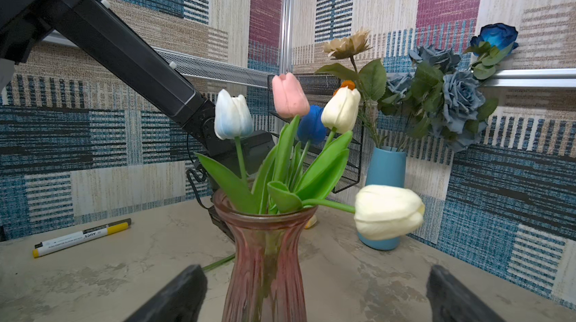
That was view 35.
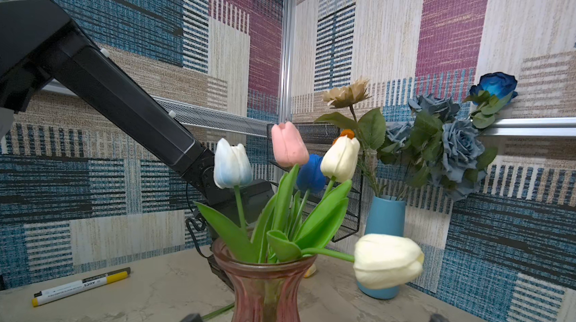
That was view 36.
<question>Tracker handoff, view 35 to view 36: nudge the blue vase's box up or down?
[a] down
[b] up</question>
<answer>[a]</answer>
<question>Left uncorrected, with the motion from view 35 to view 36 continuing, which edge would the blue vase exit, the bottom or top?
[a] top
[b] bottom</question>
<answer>[b]</answer>
